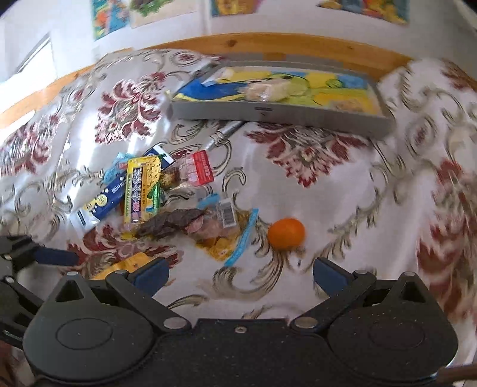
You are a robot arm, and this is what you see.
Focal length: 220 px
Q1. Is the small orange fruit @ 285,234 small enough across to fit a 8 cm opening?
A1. Yes.

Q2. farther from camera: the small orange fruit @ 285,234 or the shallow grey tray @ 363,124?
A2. The shallow grey tray.

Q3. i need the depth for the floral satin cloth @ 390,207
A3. 21.7 cm.

